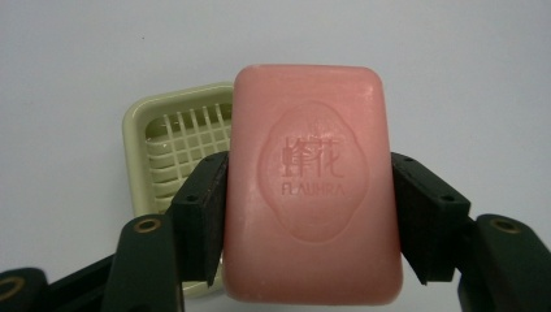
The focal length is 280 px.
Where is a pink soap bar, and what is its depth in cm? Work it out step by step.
Location: (312, 243)
Endpoints: (229, 184), (393, 184)
Apparent size = 393 - 229 = 164 px
True size ≈ 4.9 cm
Depth = focal length × true size / apparent size = 280 × 4.9 / 164 = 8.4 cm
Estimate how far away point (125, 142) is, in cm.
16.5
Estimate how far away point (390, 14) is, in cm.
28.5
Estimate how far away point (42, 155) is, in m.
0.188
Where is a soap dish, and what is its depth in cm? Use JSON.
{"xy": [177, 122], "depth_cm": 19.0}
